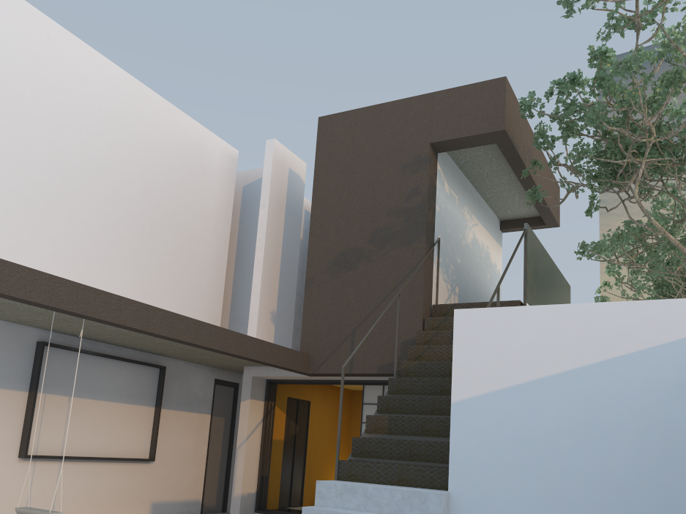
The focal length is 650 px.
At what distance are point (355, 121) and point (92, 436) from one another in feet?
17.9

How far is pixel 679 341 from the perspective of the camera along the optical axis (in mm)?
4614

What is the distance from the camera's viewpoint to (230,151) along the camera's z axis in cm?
1071

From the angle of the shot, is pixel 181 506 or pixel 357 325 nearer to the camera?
pixel 357 325

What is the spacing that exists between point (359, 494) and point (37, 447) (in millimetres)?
3969

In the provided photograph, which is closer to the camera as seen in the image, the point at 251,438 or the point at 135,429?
the point at 135,429

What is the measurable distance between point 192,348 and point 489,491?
4.35m

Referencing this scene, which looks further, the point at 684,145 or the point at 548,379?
the point at 684,145

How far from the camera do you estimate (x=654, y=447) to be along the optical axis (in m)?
4.48

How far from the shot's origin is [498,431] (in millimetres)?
5014

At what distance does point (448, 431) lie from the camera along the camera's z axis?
5.90 meters

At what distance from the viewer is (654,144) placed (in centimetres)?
721

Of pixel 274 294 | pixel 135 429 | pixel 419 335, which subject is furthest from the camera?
pixel 274 294

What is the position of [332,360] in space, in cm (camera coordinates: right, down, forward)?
(-13, 135, 836)

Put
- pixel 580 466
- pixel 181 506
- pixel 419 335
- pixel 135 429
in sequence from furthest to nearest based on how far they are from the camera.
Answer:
pixel 181 506
pixel 135 429
pixel 419 335
pixel 580 466

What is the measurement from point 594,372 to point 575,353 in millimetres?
204

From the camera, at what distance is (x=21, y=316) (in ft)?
21.4

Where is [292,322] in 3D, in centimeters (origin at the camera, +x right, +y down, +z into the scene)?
(-81, 105, 1035)

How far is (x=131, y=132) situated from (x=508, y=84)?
4.96 m

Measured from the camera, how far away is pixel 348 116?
9.40m

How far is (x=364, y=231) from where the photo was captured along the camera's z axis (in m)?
8.71

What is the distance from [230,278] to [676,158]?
22.9ft

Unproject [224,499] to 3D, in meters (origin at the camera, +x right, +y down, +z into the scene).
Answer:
(-1.85, 3.78, 9.76)
